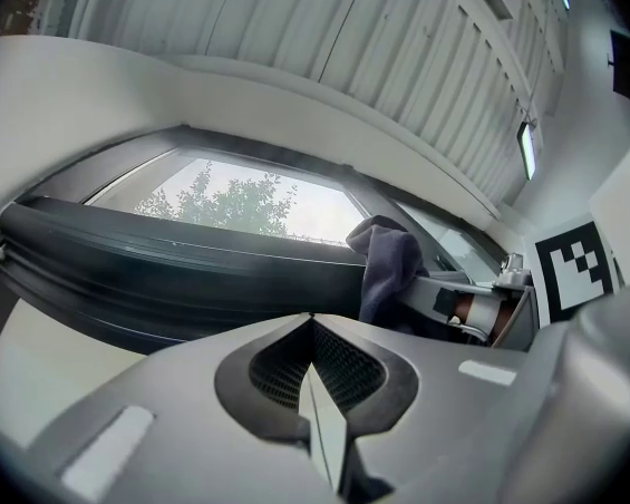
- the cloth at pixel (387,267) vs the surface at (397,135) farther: the surface at (397,135)
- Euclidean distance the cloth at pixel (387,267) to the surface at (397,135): 50 in
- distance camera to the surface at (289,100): 25 in
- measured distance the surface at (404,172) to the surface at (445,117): 30 in
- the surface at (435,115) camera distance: 39 in
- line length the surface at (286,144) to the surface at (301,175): 8 in
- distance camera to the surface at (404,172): 43 in
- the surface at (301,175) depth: 33 in
